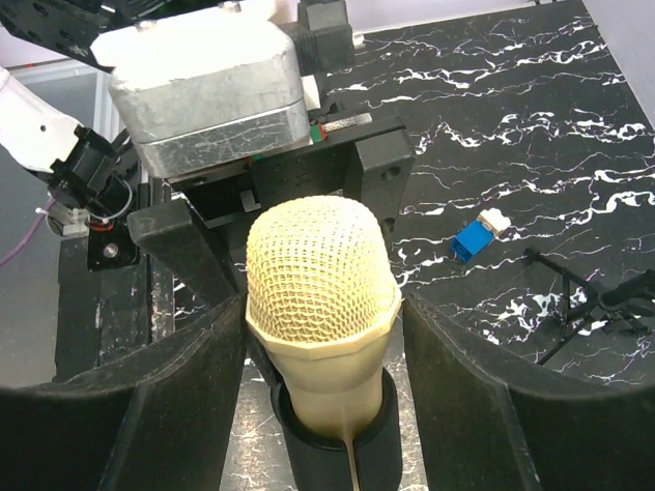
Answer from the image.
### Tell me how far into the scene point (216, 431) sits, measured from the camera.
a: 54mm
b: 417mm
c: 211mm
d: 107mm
d

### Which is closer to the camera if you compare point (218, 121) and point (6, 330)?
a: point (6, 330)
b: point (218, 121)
b

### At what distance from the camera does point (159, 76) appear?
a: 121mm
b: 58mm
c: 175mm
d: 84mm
d

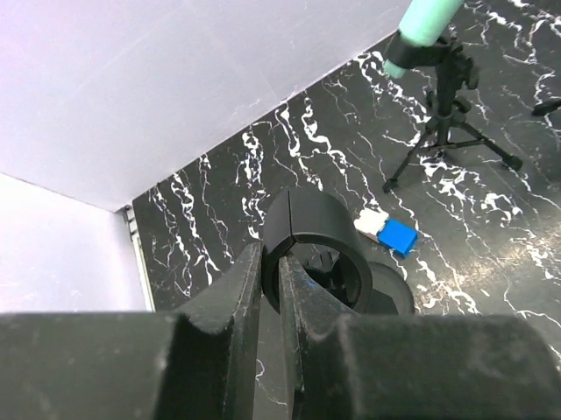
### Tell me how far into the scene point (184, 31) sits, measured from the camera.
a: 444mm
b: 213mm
a

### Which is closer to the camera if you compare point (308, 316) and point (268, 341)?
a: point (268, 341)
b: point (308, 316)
b

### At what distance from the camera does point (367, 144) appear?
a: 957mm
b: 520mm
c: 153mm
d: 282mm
b

